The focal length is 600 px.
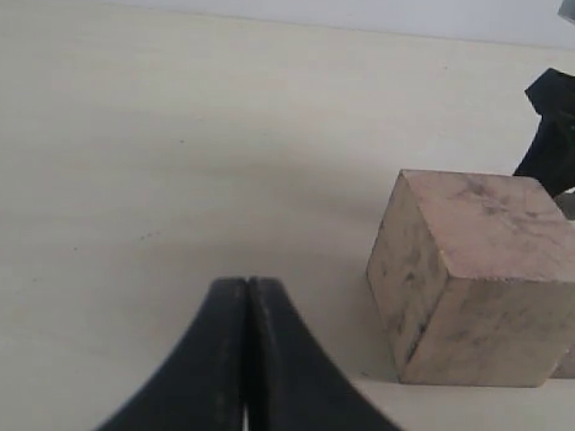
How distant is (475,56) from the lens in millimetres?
663

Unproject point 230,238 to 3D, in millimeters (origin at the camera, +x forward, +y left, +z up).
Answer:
(388, 36, -15)

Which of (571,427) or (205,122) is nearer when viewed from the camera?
(571,427)

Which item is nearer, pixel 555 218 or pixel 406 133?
pixel 555 218

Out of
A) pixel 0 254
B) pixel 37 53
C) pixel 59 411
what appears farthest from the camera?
pixel 37 53

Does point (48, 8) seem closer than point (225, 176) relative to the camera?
No

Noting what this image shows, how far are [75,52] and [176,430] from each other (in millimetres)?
540

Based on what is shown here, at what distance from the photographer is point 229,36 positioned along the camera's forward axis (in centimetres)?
62.0

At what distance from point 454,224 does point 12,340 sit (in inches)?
8.93

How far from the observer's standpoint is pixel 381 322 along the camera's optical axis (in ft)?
1.162

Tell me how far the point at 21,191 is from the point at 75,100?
12.1cm

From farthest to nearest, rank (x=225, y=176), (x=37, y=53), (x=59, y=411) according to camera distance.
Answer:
1. (x=37, y=53)
2. (x=225, y=176)
3. (x=59, y=411)

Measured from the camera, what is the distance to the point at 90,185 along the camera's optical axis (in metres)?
0.406

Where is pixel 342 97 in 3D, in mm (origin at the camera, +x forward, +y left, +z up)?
(552, -51, 108)

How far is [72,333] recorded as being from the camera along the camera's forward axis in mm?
317

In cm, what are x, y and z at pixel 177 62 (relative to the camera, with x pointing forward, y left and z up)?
(55.9, 10.4, 14.5)

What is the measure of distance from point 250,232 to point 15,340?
0.503ft

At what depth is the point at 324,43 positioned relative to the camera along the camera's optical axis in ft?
2.098

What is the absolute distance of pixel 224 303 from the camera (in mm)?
104

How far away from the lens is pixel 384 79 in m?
0.592

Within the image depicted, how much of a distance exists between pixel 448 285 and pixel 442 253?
0.050ft

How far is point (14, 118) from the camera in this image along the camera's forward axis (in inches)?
17.81

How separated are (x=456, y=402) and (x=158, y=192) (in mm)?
222
